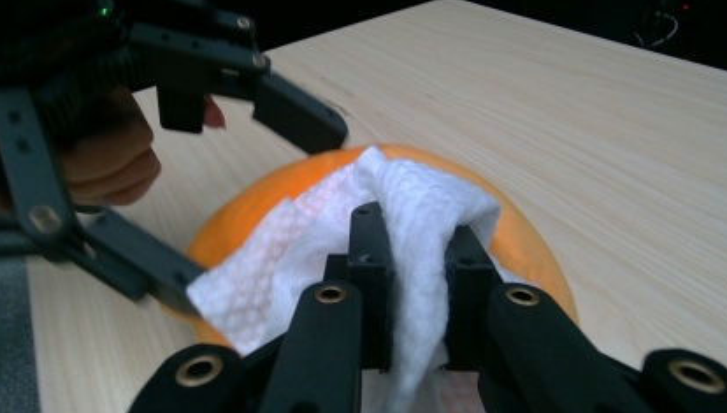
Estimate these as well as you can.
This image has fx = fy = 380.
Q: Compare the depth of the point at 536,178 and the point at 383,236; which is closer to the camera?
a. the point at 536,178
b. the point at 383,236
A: b
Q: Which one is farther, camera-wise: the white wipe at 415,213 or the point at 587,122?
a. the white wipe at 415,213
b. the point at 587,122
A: b
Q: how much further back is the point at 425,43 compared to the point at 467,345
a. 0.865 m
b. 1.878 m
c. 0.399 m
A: c
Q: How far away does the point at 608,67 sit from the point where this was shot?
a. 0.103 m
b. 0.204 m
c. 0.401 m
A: c
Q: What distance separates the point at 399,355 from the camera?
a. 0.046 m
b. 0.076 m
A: b
